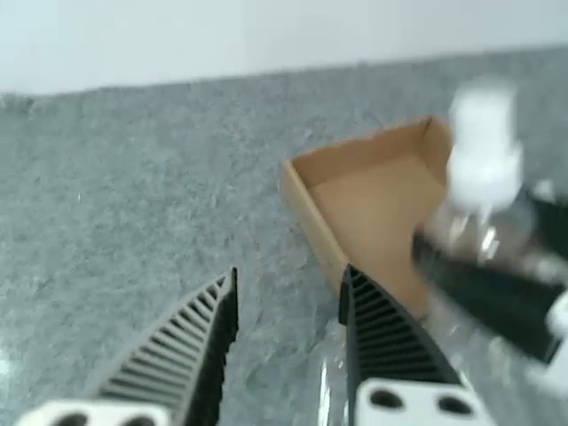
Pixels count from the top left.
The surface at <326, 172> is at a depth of 16.6 inches.
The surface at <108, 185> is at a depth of 17.7 inches.
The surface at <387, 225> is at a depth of 15.6 inches.
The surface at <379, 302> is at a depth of 4.5 inches.
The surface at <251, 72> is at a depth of 23.8 inches.
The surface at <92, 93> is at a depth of 21.3 inches.
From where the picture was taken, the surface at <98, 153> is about 18.8 inches away.
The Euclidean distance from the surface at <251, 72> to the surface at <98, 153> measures 10.1 inches.
